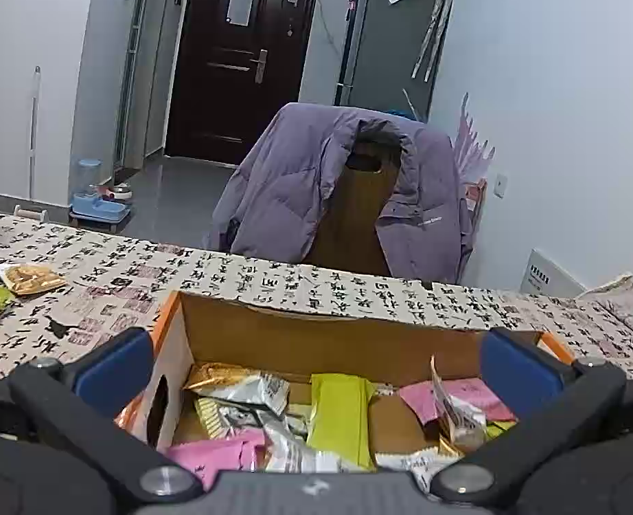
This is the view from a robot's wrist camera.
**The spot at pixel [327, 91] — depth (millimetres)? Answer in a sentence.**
The spot at pixel [327, 91] sits 4656 millimetres from the camera.

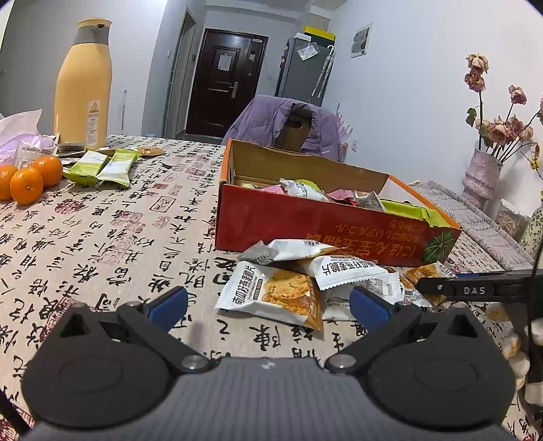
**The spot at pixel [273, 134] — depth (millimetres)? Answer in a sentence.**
The spot at pixel [273, 134] sits 1173 millimetres from the camera.

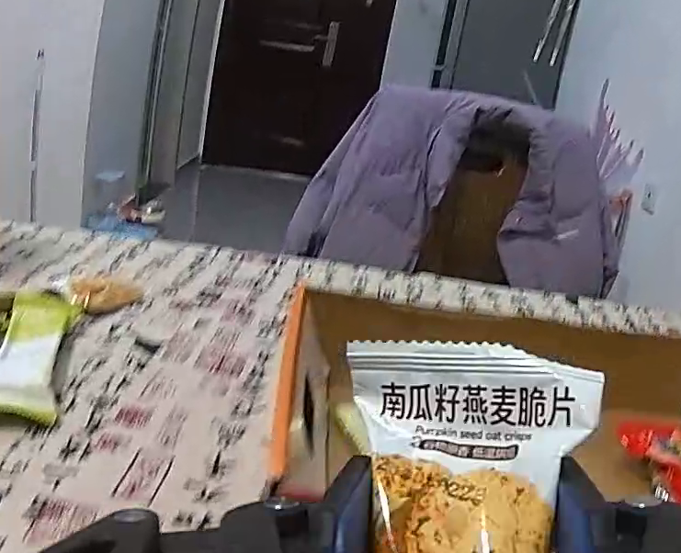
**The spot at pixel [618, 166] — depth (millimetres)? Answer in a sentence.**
The spot at pixel [618, 166] sits 2233 millimetres from the camera.

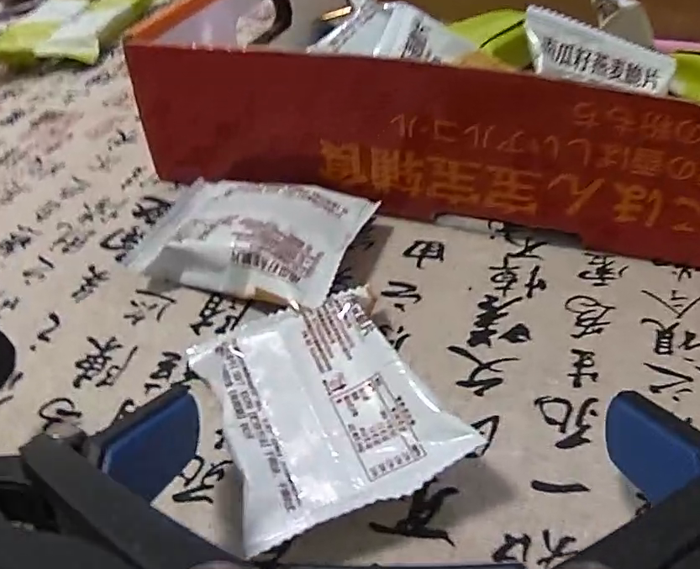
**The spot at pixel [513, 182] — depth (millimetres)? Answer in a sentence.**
The spot at pixel [513, 182] sits 220 millimetres from the camera.

